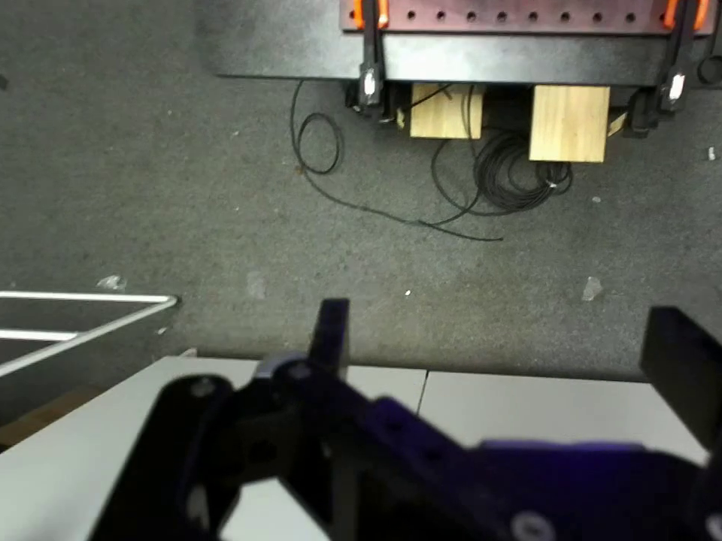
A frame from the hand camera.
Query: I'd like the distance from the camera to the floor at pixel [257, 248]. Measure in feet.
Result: 4.7 ft
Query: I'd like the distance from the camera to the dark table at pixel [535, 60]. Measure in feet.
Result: 1.6 ft
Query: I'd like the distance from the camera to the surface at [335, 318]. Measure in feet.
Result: 0.5 ft
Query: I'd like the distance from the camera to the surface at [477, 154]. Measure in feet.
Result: 4.3 ft
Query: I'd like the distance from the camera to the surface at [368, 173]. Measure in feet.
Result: 4.4 ft
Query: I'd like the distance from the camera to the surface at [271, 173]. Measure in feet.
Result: 4.6 ft
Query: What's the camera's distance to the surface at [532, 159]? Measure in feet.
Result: 3.9 ft
